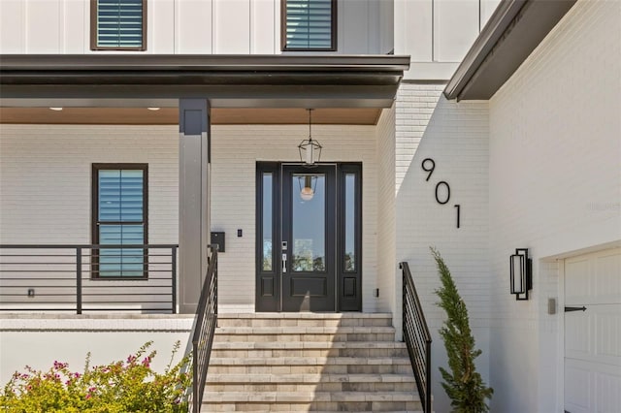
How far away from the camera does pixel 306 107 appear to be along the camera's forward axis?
7.76 meters

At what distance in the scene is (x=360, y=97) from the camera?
24.8 ft

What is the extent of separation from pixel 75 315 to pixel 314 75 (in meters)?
3.59

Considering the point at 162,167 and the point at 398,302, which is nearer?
the point at 398,302

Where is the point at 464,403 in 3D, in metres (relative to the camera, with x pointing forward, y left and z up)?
(6.67, -1.49, -1.91)

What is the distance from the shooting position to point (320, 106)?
25.4 ft

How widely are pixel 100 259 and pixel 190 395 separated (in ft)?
11.0

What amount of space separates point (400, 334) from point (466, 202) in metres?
1.64

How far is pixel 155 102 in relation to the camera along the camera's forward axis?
759 cm

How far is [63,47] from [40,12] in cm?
52

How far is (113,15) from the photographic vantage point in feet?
28.6

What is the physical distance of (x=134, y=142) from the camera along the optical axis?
9414mm

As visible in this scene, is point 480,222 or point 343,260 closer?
point 480,222

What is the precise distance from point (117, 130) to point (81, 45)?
4.07 ft

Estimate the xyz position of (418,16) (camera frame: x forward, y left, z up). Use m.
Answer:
(7.74, -1.21, 2.13)

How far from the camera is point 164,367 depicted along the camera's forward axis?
7051mm

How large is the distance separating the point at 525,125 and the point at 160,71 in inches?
148

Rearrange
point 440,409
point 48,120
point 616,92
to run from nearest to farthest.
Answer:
point 616,92 < point 440,409 < point 48,120

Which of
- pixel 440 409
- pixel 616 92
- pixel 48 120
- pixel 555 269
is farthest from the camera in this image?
pixel 48 120

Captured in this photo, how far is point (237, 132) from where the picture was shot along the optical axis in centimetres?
941

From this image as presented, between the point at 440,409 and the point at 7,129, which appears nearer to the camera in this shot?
the point at 440,409

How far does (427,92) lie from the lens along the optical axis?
7695mm

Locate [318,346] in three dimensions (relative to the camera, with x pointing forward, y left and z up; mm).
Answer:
(7344, -88, -1491)
